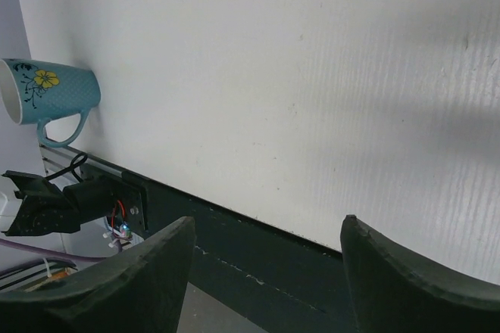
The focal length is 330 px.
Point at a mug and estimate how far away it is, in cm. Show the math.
Position in the image: (50, 91)
Opposite edges: (40, 140), (51, 63)
Span in the image = √((51 − 40)² + (140 − 63)²) = 78 px
Real span ≈ 10.4 cm
Depth = focal length × real span / span in the image = 330 × 10.4 / 78 = 44.0 cm
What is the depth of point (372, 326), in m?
0.106
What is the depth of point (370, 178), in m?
0.249
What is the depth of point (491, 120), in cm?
19.2
